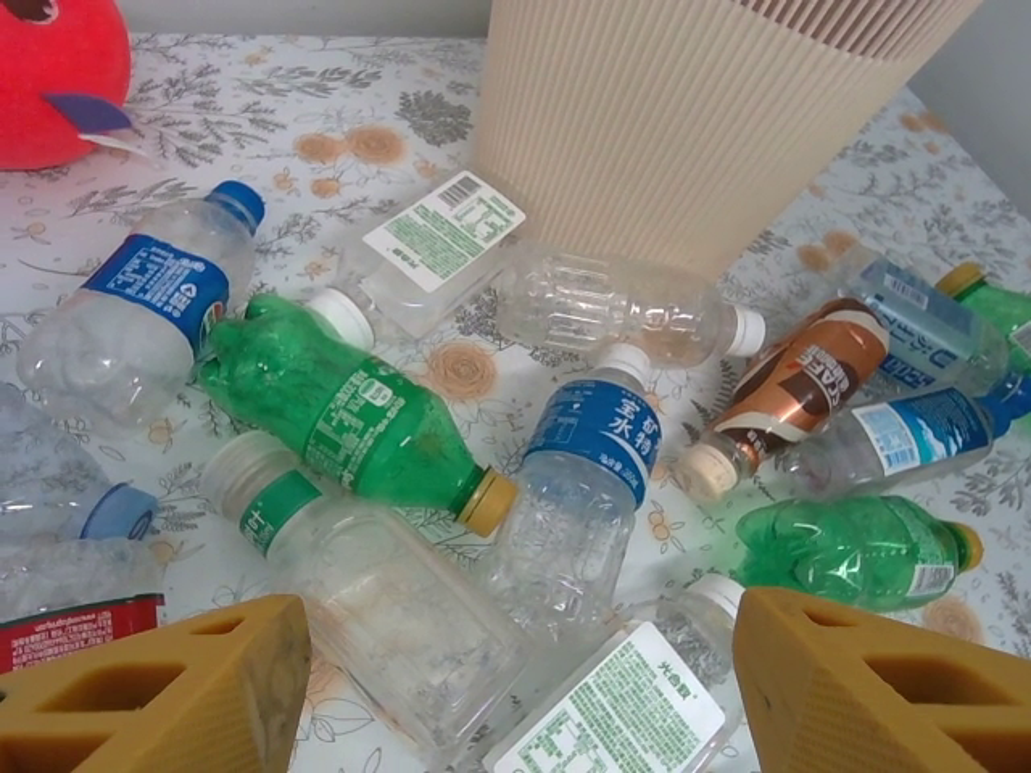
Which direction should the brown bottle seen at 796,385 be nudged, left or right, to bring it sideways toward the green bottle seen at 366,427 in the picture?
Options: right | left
left
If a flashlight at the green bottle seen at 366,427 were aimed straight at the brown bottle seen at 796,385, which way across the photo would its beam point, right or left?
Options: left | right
right
